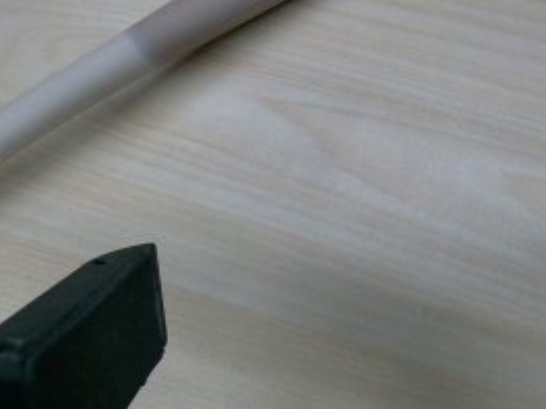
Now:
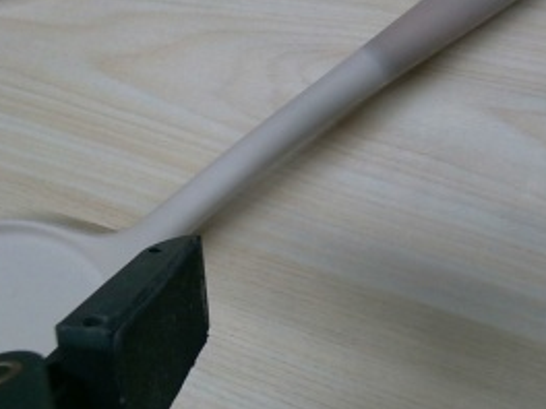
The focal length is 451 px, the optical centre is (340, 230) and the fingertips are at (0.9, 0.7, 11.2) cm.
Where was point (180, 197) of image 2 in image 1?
out of view
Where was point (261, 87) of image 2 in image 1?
[35, 69]
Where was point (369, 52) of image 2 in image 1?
[132, 35]
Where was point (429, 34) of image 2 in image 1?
[195, 22]
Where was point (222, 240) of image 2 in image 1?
out of view
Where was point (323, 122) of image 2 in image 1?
[86, 103]
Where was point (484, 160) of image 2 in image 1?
[254, 147]
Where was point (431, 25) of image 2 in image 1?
[197, 14]
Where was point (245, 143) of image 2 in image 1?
out of view
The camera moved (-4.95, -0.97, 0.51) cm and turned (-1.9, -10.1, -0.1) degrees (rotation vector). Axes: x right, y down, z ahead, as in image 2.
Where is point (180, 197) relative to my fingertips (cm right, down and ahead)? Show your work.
In image 1: out of view, so can't triangulate
Depth by eye ≈ 15.7 cm
Right of the camera = (x − centre x) × depth / focal length = (180 − 340) × 15.7 / 451 = -5.6 cm
Down from the camera = (y − centre y) × depth / focal length = (197 − 230) × 15.7 / 451 = -1.1 cm
From the fingertips = (right, down, depth) − fingertips = (-5.6, -1.1, 15.7) − (0.9, 0.7, 11.2) = (-6.5, -1.8, 4.5) cm
Would closing now pinch that exact spot? no
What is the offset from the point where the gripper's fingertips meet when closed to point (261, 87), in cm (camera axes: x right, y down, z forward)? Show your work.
In image 1: (35, 69)
Lens distortion: small
Without the rotation = (35, 69) rotated by (1.9, 10.1, 0.1) degrees = (137, 68)
Shift in x = 137 − 261 = -124 px
Pixels from centre = 137 − 340 = -203 px
Depth = (focal length × move right − pixels from centre × move ahead) / shift = (451 × (-4.95) − (-203) × 0.51) / (-124) = (-2232.45 − (-103.53)) / (-124) = -2128.92 / (-124) = 17.2 cm
Right of the camera = (x − centre x) × depth / focal length = (261 − 340) × 17.2 / 451 = -3.0 cm
Down from the camera = (y − centre y) × depth / focal length = (87 − 230) × 17.2 / 451 = -5.5 cm
From the fingertips = (right, down, depth) − fingertips = (-3.0, -5.5, 17.2) − (0.9, 0.7, 11.2) = (-3.9, -6.2, 6.0) cm
Would closing now pinch that exact spot? no
